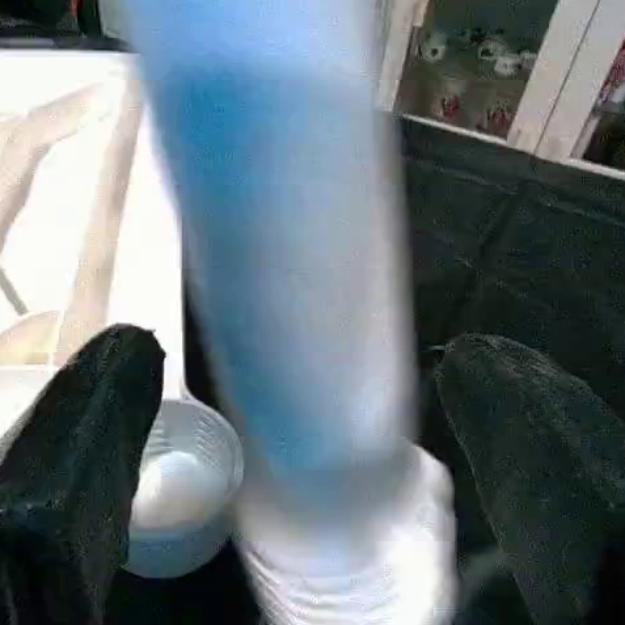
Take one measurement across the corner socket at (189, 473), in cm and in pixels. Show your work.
Physical size ≈ 5.9 cm
Edges: (168, 578), (204, 406)
Size in the image = √((204 - 168)² + (578 - 406)²) = 176 px
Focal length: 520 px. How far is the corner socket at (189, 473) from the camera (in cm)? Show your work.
Depth = focal length · physical size / size in the image = 520 · 5.9 / 176 = 17.4 cm
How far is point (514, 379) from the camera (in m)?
0.08
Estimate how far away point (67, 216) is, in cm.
33.7
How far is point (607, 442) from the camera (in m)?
0.07
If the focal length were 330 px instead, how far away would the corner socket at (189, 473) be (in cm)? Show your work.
Depth = focal length · physical size / size in the image = 330 · 5.9 / 176 = 11.1 cm
